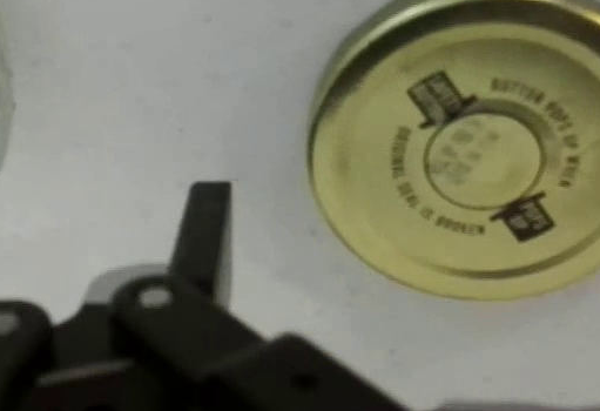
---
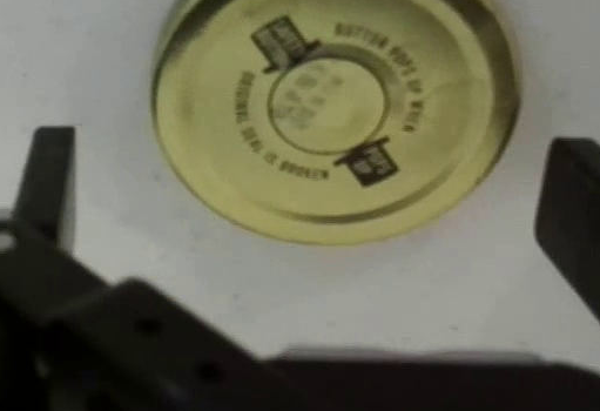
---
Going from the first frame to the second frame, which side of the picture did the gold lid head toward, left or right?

Left.

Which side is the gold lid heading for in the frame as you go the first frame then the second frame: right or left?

Left.

